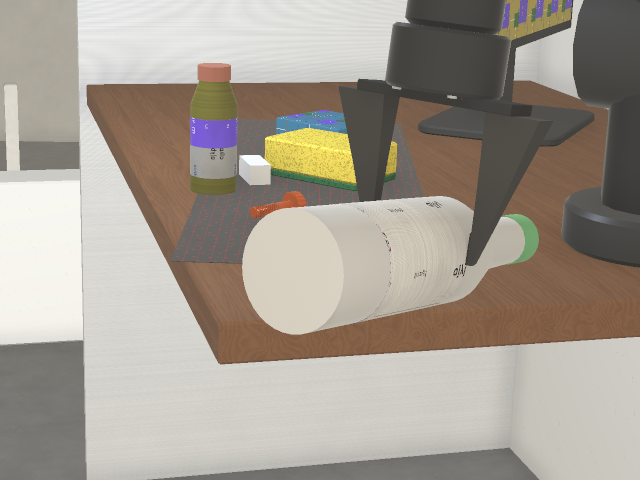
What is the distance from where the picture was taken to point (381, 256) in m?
0.610

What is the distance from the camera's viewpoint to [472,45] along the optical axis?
2.116 ft

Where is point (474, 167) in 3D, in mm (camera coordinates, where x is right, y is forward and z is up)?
(159, 1310, 74)

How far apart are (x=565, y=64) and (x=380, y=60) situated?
0.265 meters

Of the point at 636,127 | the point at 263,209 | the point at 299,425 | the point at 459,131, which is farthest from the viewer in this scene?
the point at 299,425

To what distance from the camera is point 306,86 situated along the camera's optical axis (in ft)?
5.888

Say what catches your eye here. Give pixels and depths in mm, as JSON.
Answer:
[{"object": "block", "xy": [254, 169], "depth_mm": 1198}, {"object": "sponge", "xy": [318, 158], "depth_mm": 1206}]

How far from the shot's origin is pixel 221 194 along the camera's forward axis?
1.161 m

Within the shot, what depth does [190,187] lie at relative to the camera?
1.174 metres

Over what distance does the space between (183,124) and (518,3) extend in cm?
41.7

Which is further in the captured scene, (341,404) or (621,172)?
(341,404)

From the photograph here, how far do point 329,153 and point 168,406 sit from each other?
822 mm

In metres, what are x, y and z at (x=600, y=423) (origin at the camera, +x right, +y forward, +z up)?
(0.389, 1.771, -0.255)

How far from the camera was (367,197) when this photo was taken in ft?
2.323

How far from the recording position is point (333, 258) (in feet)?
1.925

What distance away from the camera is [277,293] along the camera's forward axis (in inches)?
23.91

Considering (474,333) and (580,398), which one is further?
(580,398)

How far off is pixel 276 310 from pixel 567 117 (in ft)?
3.342
